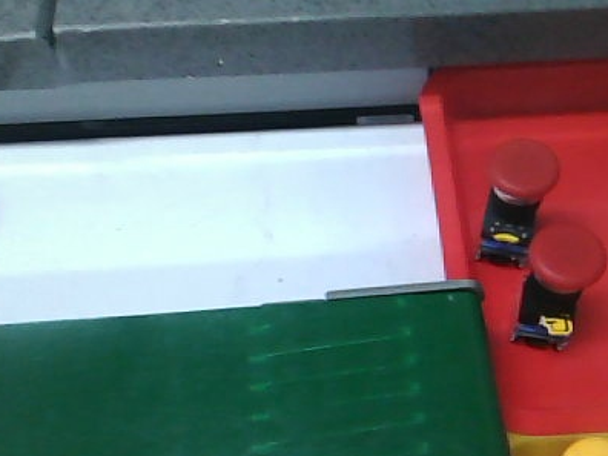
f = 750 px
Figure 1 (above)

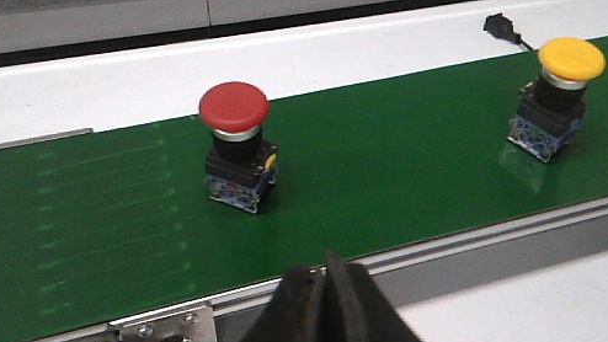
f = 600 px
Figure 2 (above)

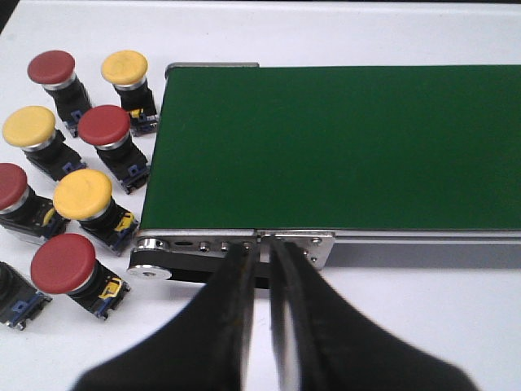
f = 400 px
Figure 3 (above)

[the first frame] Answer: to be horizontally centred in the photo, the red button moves left.
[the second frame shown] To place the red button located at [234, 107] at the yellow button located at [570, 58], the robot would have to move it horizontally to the right in the image.
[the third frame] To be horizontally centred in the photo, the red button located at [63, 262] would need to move right.
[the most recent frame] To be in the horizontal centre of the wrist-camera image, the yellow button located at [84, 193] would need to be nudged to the right.
